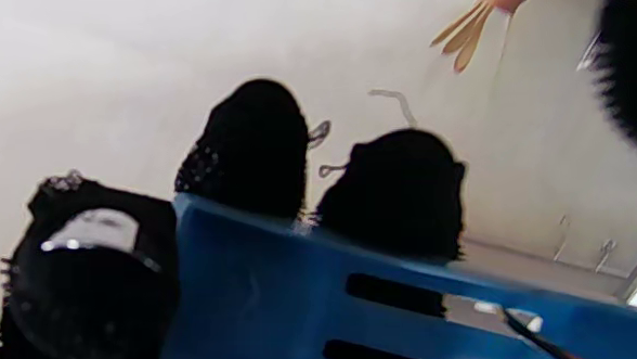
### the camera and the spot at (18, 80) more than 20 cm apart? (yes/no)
yes

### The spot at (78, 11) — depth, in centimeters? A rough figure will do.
56 cm

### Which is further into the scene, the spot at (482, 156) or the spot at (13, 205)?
the spot at (482, 156)

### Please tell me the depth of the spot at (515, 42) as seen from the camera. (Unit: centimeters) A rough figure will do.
82 cm

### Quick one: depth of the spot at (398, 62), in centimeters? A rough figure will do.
75 cm

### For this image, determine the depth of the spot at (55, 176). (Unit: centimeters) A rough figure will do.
61 cm

